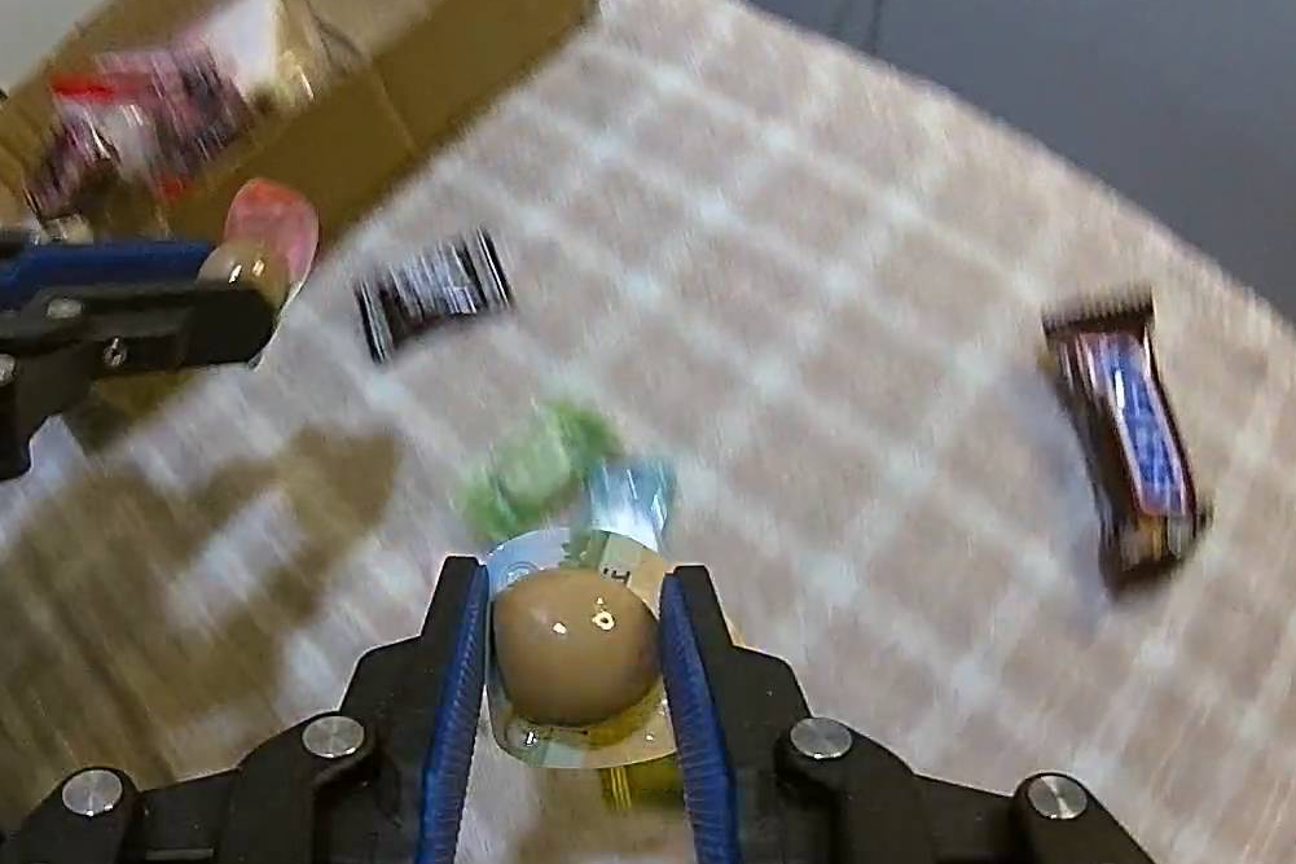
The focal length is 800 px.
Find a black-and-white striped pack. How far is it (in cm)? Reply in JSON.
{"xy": [429, 295], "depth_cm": 25.6}
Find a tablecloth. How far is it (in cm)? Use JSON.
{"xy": [884, 293], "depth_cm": 23.2}
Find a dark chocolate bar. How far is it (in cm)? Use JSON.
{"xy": [1127, 435], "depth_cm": 18.0}
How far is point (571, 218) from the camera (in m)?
0.27
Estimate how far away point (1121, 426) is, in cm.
18.1
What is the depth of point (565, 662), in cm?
11.3
